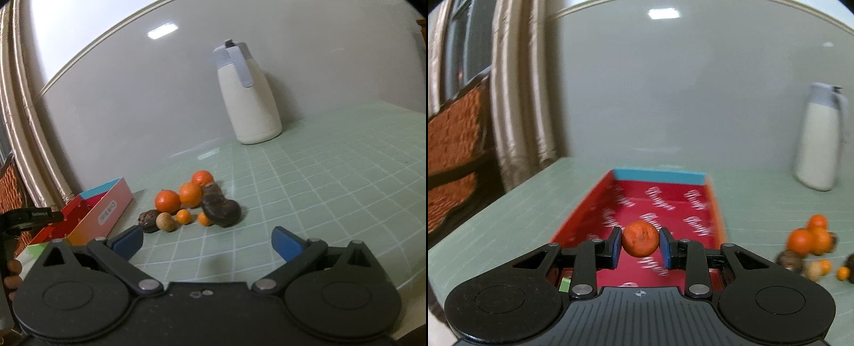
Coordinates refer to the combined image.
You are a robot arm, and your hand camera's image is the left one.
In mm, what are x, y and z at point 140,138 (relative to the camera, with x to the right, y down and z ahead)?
(-233, -148, 647)

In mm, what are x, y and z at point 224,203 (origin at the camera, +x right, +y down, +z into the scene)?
(20, 26, 235)

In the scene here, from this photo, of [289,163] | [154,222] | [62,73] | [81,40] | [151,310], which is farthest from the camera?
[62,73]

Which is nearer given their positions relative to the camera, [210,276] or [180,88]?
[210,276]

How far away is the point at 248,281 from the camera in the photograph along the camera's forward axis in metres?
0.146

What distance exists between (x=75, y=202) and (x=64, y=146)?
0.445 metres

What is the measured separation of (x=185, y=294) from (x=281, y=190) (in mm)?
233

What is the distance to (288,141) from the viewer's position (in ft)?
1.352

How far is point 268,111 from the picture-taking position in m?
0.440

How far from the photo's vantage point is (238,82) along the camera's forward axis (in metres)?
0.411

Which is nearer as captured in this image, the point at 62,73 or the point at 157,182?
the point at 157,182

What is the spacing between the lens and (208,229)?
241mm

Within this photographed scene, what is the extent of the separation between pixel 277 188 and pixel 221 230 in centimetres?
10.2

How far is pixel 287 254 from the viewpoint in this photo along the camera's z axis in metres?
0.104

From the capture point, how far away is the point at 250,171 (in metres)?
0.350

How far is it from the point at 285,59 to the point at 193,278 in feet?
1.964

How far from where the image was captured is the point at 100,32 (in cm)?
49.9

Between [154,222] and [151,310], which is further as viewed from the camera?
[154,222]

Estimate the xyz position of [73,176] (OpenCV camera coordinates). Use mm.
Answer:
(-616, -22, 763)

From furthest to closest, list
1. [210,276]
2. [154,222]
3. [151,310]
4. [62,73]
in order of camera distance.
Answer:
[62,73]
[154,222]
[210,276]
[151,310]

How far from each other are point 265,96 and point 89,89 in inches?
24.41

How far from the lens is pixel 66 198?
71.9 centimetres

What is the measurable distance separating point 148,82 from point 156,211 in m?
0.467
